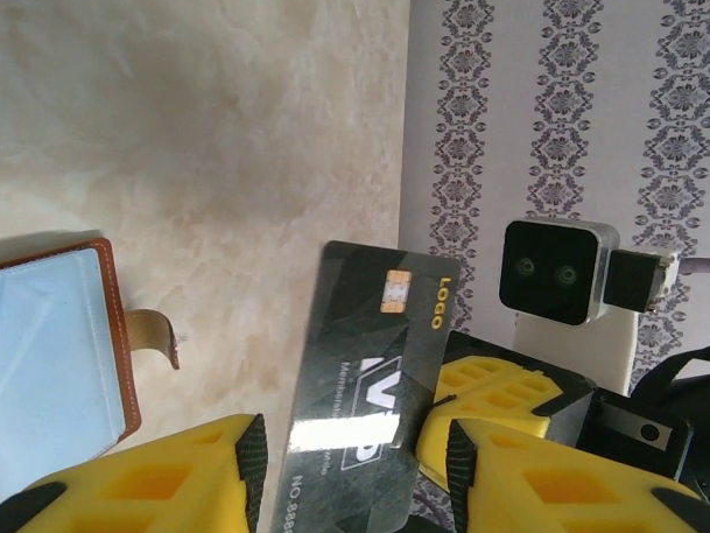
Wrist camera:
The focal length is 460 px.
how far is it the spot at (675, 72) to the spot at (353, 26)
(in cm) 39.8 cm or so.
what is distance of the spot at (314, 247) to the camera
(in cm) Roughly 42.1 cm from the viewpoint.
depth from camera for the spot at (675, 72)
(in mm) About 550 mm from the camera.
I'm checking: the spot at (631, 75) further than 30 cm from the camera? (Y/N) Y
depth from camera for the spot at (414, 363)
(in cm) The camera is 12.6 cm from the spot at (414, 363).
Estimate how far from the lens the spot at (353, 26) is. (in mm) It's 458 mm away.
